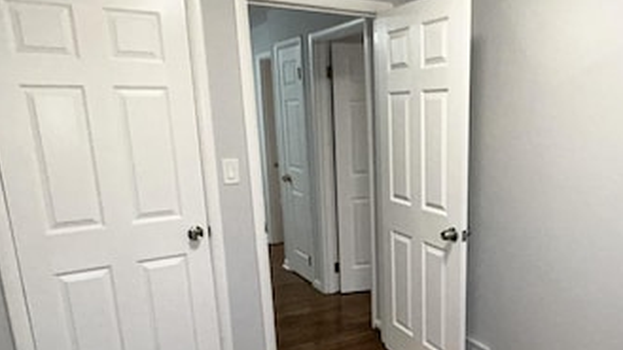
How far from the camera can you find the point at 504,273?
2.37m

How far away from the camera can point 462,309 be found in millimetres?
2227

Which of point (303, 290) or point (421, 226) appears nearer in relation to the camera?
point (421, 226)

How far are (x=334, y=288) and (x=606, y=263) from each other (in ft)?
8.20

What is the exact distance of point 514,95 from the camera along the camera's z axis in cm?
225

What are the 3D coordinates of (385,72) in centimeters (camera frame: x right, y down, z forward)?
(42, -55, 272)

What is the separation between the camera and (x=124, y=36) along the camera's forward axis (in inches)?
91.1

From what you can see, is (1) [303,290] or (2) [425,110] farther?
(1) [303,290]

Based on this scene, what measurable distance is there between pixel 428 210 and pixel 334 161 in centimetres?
152

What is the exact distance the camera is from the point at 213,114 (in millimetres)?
2463

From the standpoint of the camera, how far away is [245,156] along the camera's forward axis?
254 cm

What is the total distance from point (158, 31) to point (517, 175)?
174cm

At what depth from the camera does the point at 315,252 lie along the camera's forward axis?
4165mm

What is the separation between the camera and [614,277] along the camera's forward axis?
1.79 metres

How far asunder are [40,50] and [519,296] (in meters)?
2.33

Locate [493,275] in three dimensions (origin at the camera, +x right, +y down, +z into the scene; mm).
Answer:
(978, 536, 2453)

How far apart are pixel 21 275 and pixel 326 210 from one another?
6.98 ft

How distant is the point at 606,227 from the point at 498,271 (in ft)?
2.29

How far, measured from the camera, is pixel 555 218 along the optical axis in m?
2.05

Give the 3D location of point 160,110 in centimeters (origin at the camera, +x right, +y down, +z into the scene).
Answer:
(-63, -27, 238)

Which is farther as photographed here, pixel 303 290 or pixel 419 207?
pixel 303 290
